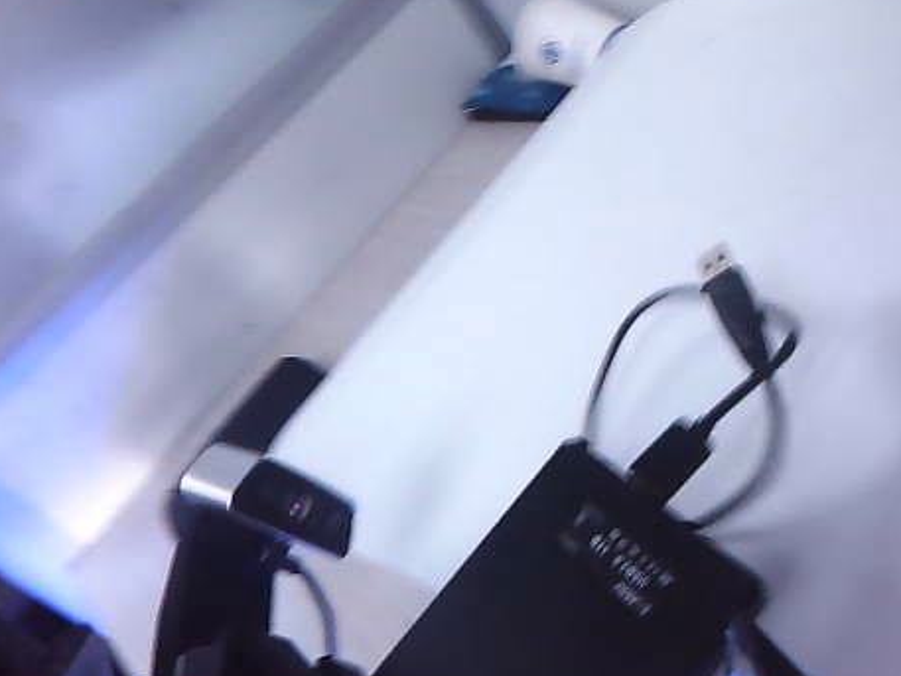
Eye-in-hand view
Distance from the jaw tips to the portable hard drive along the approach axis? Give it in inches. 4.6 inches
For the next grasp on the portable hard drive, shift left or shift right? right
